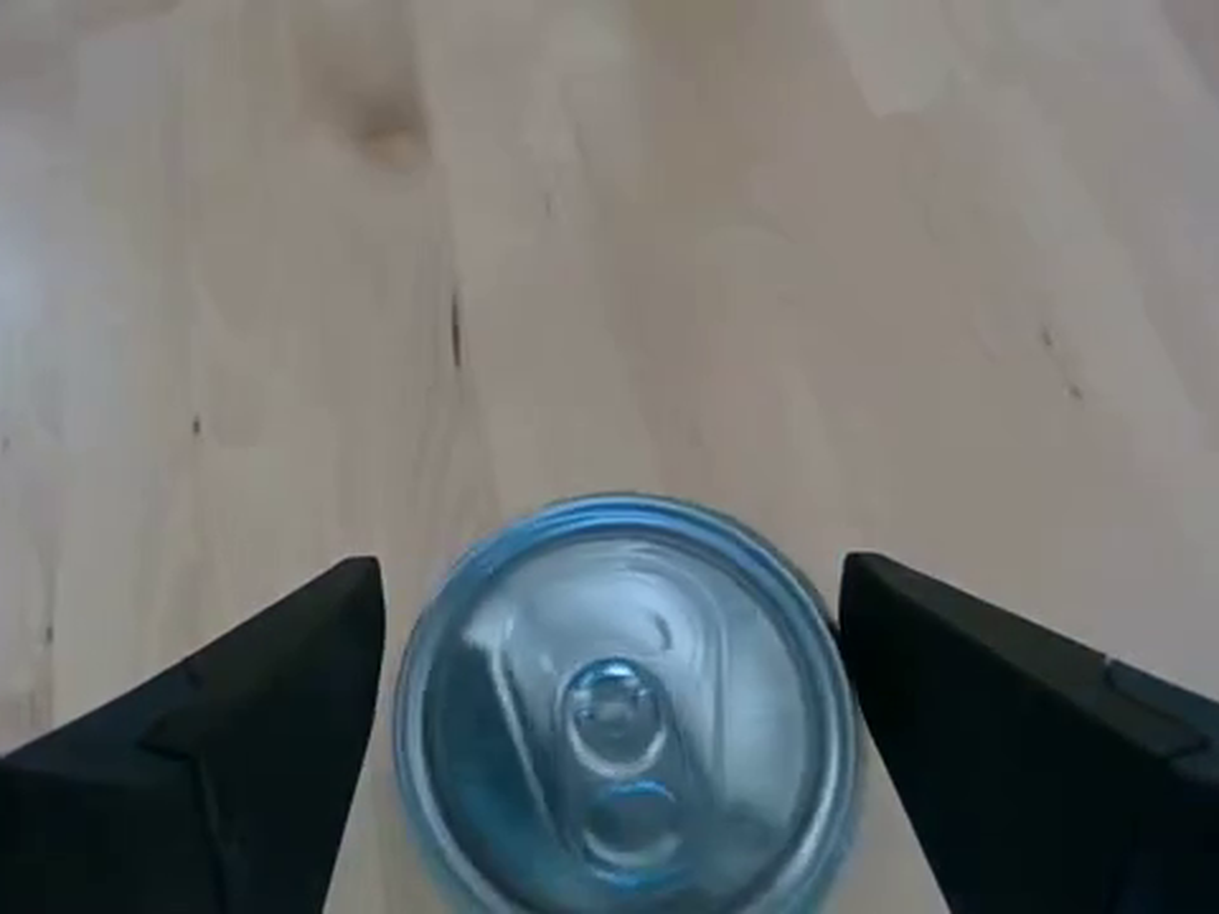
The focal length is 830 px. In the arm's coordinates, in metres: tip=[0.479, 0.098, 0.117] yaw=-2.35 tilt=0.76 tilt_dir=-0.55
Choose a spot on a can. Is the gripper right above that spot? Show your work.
Can: at (615, 699)
Where the gripper would land: (611, 603)
Gap right in the image ≈ 0.001 m
Gap up in the image ≈ -0.013 m
Image right, in the arm's axes = (cos(yaw), sin(yaw)) = (cos(-2.35), sin(-2.35)) = (-0.703, -0.711)
Image up, in the arm's axes = (-sin(yaw), cos(yaw)) = (0.711, -0.703)
Move = gap right × image right + gap up × image up = 0.001 × (-0.703, -0.711) + (-0.013) × (0.711, -0.703) = (-0.010, 0.008) m
Goal = tip + move = (0.479, 0.098) + (-0.010, 0.008) = (0.469, 0.106) m
Length of the move = √((-0.010)² + 0.008²) = 0.013 m
Lined up (within 0.02 m)? 0.013 < 0.02, so yes
